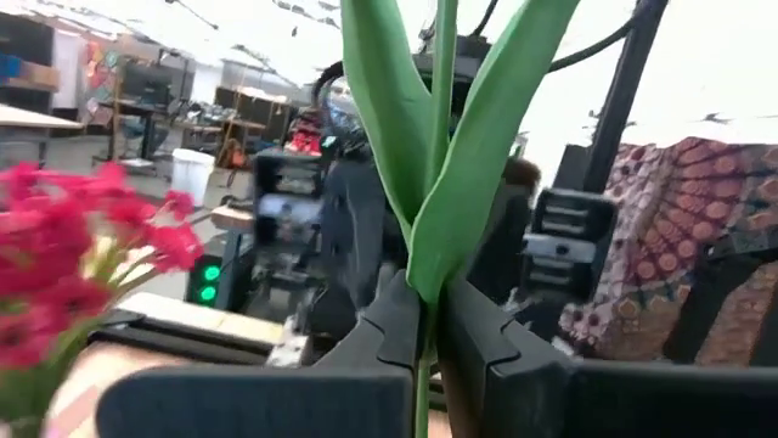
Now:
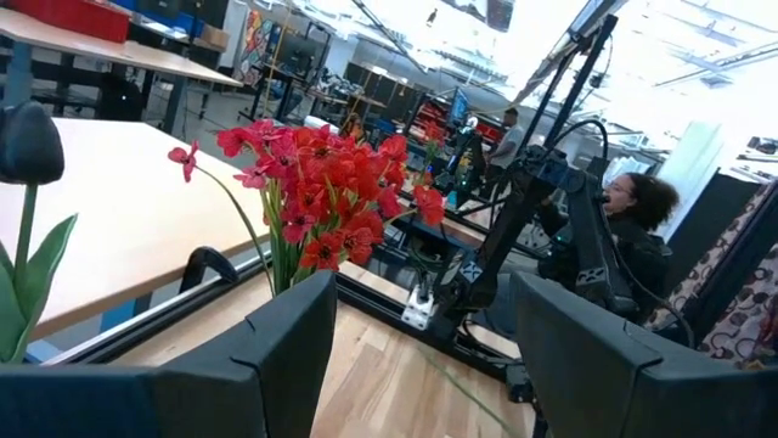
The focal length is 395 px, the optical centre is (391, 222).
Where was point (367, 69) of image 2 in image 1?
[238, 92]
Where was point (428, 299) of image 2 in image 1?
[300, 331]
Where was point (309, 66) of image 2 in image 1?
[168, 96]
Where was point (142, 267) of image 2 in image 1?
out of view
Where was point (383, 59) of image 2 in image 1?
[251, 79]
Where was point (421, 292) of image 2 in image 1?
[294, 324]
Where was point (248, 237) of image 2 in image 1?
hidden
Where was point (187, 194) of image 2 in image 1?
out of view
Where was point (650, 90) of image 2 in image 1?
hidden
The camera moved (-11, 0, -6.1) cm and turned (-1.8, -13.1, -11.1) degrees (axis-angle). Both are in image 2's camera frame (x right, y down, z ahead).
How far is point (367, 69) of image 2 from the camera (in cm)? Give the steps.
Match in image 1: (238, 92)
Lens distortion: small
With the camera's turn undone = (238, 92) rotated by (1.8, 13.1, 11.1) degrees = (361, 68)
Disparity in x = 361 - 367 = -6 px, too small to triangulate
Estimated depth ≈ 503.8 cm
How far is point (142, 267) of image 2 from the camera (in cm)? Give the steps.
Match in image 1: out of view, so can't triangulate
Estimated depth ≈ 64.4 cm
